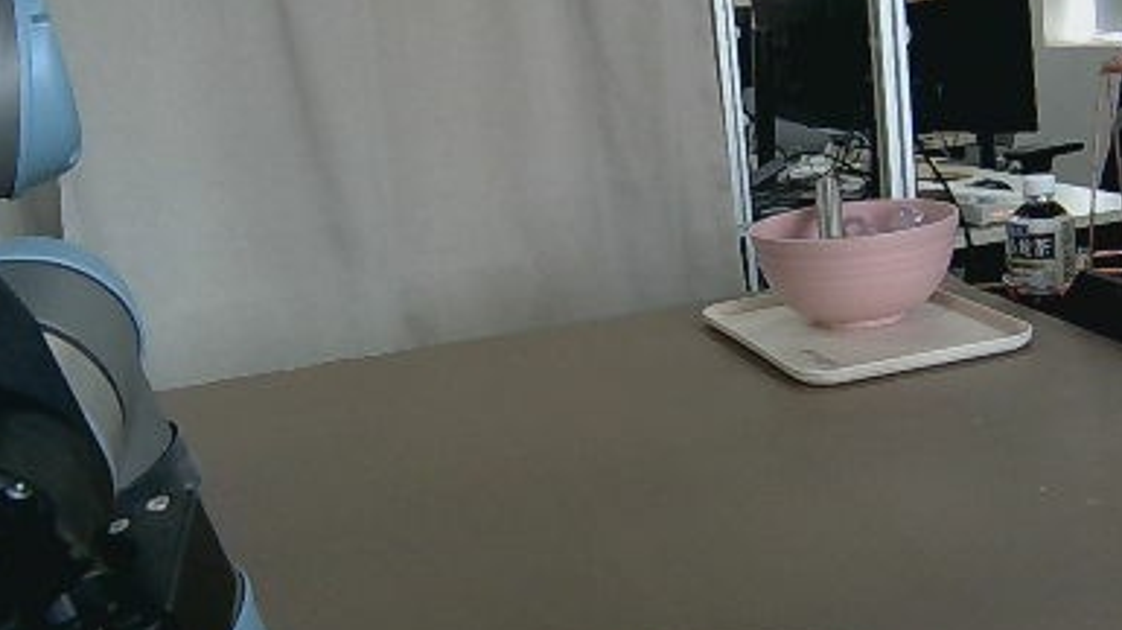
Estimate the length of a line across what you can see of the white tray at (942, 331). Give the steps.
Physical size ≈ 25.7 cm
Opposite edges: (735, 338), (1027, 338)
Size in pixels = 1027 − 735 = 292 px
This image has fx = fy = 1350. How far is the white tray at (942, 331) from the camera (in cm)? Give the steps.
Depth = focal length × physical size / size in pixels = 1350 × 25.7 / 292 = 118.8 cm
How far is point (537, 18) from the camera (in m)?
1.961
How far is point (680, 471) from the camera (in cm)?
94.7
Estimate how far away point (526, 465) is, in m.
1.002
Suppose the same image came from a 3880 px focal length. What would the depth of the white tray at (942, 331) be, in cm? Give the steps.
Depth = focal length × physical size / size in pixels = 3880 × 25.7 / 292 = 341.5 cm
